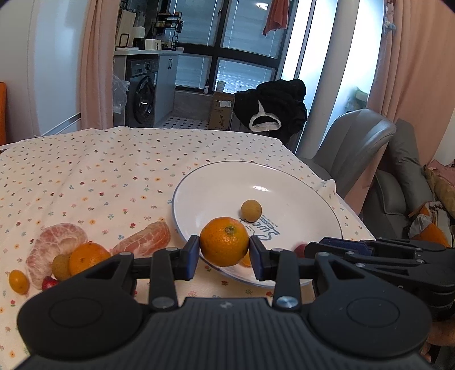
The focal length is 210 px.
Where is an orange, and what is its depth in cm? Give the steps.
Pixel: (223, 239)
Edge pixels: (224, 217), (224, 266)
Apparent span = 266 - 217 = 49 px
Actual span ≈ 3.5 cm
Distance from the camera = focal length · actual span / apparent span = 210 · 3.5 / 49 = 15.0 cm
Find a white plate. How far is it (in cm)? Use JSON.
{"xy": [296, 216], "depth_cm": 28.6}
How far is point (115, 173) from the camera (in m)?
0.303
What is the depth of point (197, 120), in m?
2.647
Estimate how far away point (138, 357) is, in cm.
3.6
